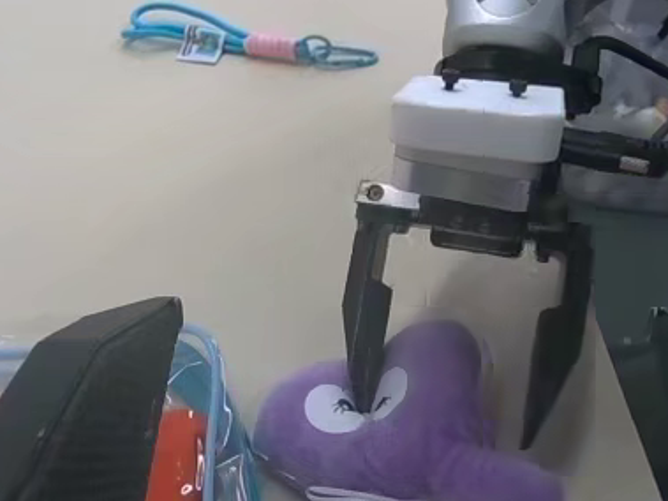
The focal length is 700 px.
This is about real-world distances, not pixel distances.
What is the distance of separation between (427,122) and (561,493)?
138mm

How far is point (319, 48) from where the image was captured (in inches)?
19.74

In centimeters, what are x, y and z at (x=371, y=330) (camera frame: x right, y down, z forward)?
(1.5, 3.1, 26.9)

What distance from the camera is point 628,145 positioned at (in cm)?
24.8

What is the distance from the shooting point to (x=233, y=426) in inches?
11.12

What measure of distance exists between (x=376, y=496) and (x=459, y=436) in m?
0.040

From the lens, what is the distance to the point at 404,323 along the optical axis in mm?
332

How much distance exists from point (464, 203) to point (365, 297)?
55 millimetres

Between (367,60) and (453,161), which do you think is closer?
(453,161)

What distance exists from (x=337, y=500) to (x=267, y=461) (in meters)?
0.034

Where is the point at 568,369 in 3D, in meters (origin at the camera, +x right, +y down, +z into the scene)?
(0.087, 0.044, 0.252)

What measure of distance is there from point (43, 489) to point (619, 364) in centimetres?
30.2

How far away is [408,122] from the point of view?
0.221 meters

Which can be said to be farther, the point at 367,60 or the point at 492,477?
the point at 367,60

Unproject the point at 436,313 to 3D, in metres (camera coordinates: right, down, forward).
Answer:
(0.050, 0.031, 0.335)

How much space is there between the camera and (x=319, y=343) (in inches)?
12.74

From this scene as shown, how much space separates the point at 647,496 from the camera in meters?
0.271

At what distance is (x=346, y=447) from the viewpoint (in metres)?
0.263

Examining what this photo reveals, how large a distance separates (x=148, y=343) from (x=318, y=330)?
0.792 ft

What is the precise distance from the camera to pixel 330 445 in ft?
0.872

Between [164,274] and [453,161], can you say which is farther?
[164,274]
